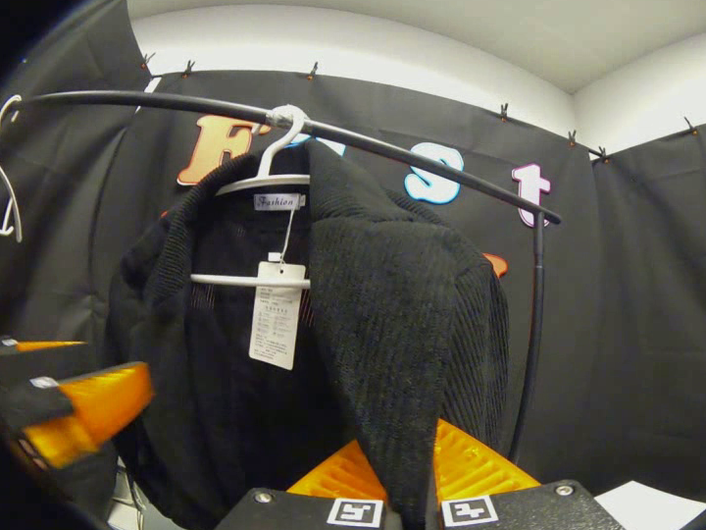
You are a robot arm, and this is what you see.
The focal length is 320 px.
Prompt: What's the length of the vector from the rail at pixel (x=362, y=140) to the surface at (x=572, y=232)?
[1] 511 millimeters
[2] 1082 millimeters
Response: 2

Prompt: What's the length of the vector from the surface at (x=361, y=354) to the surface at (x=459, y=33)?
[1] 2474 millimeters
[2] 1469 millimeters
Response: 1

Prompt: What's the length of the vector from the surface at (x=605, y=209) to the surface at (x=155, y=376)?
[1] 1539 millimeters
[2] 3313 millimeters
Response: 1

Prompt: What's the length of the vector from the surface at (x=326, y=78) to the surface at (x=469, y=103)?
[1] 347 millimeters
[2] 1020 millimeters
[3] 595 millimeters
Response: 3

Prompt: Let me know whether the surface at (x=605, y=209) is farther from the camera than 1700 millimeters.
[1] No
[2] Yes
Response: 1

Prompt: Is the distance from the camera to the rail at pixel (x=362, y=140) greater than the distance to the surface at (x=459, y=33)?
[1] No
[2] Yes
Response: 1

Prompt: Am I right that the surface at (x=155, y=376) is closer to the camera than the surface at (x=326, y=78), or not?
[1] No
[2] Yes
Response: 2

